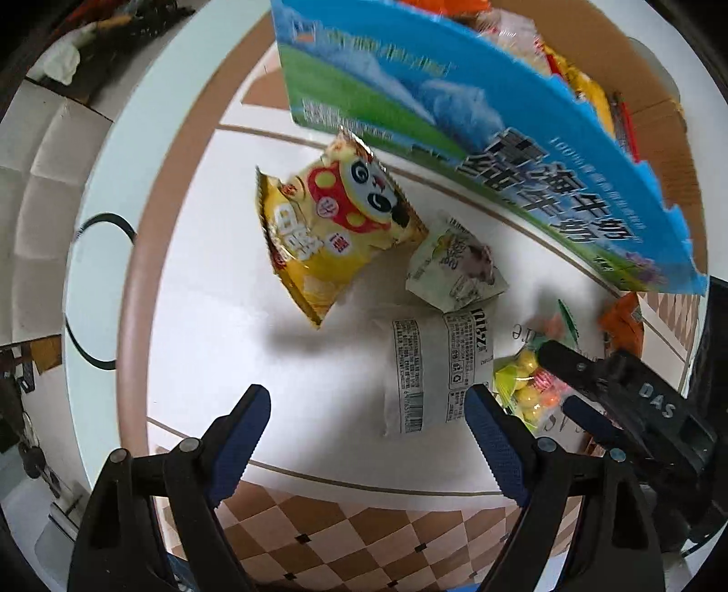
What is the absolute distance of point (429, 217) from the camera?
16.5 centimetres

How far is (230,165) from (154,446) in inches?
8.51

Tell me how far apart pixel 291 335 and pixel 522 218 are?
0.582 feet

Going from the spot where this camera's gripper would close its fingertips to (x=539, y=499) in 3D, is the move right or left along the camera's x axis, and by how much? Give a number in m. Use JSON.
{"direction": "right", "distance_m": 0.043}

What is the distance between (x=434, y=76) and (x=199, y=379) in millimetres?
204

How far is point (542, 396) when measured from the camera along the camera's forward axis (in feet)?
0.544

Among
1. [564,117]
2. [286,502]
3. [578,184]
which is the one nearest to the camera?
[564,117]

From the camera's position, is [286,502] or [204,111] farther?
[286,502]

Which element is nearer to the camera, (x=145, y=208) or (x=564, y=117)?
(x=564, y=117)

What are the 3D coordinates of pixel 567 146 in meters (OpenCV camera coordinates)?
(0.081, -0.065, 0.076)

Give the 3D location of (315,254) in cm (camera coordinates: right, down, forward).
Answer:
(-2.3, -2.5, 12.6)

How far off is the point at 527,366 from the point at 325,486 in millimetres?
169

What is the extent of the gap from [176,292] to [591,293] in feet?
1.068

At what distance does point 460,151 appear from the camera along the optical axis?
123mm

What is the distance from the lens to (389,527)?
7.45 inches

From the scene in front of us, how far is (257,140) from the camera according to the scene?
0.479ft

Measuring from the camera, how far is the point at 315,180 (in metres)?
0.118

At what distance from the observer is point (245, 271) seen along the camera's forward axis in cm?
15.5

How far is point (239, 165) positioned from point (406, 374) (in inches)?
6.42

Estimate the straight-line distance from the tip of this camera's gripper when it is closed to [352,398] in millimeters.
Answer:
47

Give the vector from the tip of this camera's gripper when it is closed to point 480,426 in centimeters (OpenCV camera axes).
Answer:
(4.2, 0.8, -4.0)

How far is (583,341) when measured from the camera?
0.640 feet

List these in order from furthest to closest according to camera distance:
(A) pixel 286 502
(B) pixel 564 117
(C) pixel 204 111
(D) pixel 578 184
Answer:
(A) pixel 286 502, (C) pixel 204 111, (D) pixel 578 184, (B) pixel 564 117

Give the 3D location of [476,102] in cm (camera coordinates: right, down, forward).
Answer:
(4.2, -7.9, 7.9)

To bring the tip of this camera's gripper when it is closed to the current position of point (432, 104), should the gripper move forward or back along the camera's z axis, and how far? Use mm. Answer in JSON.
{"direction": "back", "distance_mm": 40}

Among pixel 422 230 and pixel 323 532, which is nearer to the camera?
pixel 422 230

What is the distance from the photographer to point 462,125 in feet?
0.324
